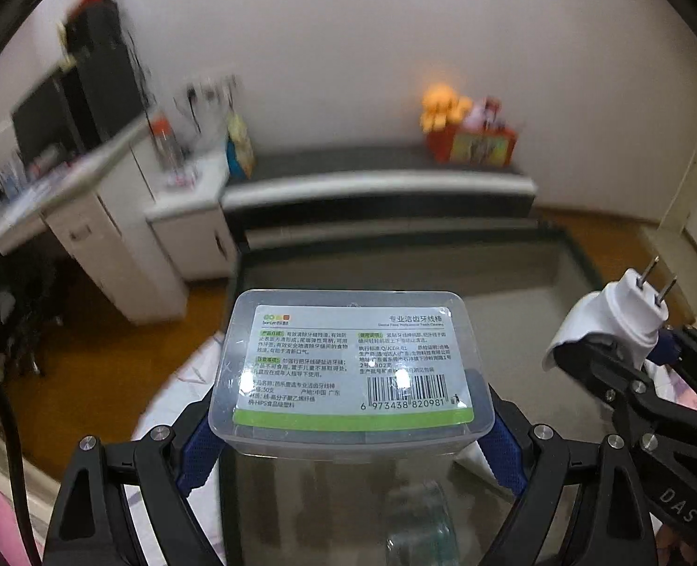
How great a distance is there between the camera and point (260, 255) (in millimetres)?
184

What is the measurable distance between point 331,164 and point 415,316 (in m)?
0.968

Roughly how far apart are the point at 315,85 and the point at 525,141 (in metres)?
0.989

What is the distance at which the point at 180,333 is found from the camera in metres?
0.989

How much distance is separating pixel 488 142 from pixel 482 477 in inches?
42.74

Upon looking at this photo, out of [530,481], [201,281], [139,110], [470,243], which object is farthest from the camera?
[201,281]

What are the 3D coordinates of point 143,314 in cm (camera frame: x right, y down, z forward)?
(-83.8, 11.9, 95.5)

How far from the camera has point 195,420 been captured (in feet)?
0.242

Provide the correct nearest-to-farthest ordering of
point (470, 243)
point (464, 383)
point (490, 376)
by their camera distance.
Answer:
point (464, 383)
point (490, 376)
point (470, 243)

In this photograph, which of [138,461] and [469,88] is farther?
[469,88]

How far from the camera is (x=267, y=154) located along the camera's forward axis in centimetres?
104.0

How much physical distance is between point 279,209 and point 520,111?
1128mm

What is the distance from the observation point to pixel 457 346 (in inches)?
3.39

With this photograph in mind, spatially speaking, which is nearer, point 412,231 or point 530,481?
point 530,481

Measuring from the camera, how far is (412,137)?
3.511 ft

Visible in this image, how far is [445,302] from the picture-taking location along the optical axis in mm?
97

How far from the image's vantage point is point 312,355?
0.270 feet

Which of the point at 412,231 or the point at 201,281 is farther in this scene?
the point at 201,281

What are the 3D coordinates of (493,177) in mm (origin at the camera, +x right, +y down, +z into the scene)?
(530, -389, 913)

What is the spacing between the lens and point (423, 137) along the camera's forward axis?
107.2cm

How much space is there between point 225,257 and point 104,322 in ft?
2.572

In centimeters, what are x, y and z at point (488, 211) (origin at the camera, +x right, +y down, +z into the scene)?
(51.5, -26.6, 95.1)

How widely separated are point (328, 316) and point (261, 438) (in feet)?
0.140
